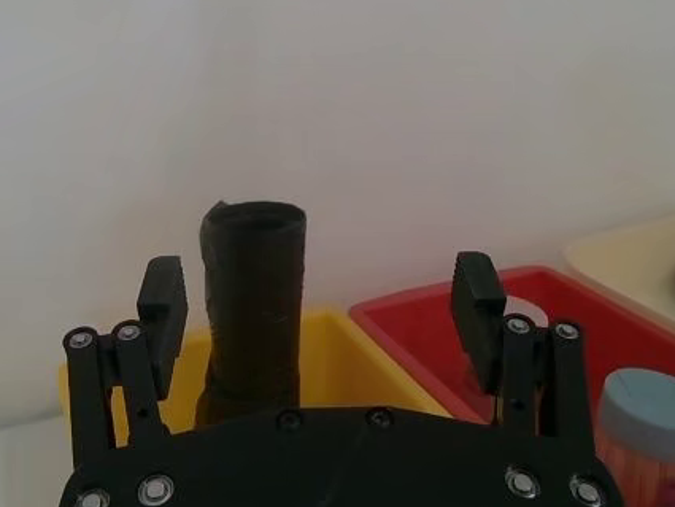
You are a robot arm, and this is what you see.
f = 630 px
The straight-line distance between the spot at pixel <273, 326> and the garbage bag at <253, 301> is 0.7 in.
Comparing the spot at pixel <273, 326> and the spot at pixel <569, 506>, the smaller distance from the camera belongs to the spot at pixel <569, 506>.
Measured from the camera, the garbage bag at <253, 301> is 11.6 in away.
Seen from the camera, the spot at pixel <669, 445> lies at a depth of 12.8 in.
The vector from the spot at pixel <118, 196> to the spot at pixel <13, 181> has a length of 2.3 in.
The spot at pixel <118, 196> sits 14.5 in from the camera.
